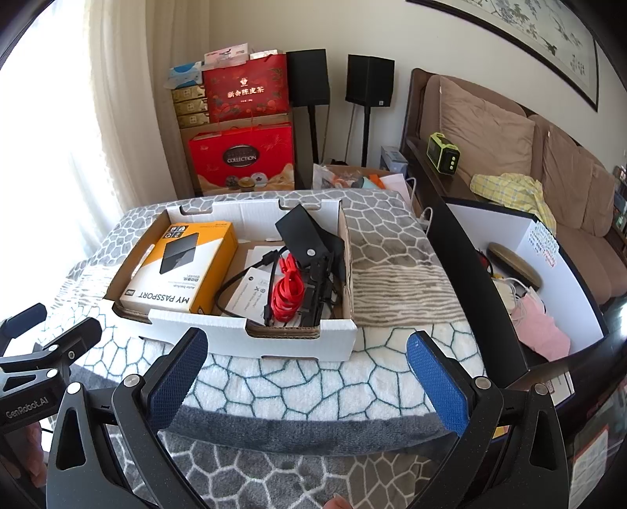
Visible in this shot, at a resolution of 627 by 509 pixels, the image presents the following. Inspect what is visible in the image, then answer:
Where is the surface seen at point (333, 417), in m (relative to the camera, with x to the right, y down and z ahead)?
(0.021, 0.129, 0.167)

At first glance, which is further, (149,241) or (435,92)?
(435,92)

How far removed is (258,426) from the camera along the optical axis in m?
0.16

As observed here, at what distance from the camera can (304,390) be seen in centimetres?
18.6

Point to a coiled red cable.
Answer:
[288, 292]

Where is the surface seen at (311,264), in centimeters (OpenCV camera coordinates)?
(0.4, 0.4, 25.4)

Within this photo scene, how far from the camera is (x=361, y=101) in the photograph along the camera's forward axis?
0.80 m

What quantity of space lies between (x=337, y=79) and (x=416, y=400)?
1105 millimetres

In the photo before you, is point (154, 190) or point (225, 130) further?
point (225, 130)

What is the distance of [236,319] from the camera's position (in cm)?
16.9

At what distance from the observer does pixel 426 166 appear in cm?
65.8

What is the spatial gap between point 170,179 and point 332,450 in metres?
0.75

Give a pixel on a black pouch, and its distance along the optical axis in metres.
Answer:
(304,235), 0.272 metres

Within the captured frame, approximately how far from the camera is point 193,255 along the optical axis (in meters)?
0.25

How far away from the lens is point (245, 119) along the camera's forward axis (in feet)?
2.23

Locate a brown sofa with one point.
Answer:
(510, 133)

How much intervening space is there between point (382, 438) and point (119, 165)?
65.4 cm

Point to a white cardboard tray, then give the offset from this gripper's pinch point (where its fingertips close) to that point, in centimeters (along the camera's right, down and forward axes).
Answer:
(220, 327), offset (-6.7, 1.4, 3.8)

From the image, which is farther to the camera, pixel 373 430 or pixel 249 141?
pixel 249 141

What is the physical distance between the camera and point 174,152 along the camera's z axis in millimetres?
696

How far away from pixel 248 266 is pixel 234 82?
0.67 m
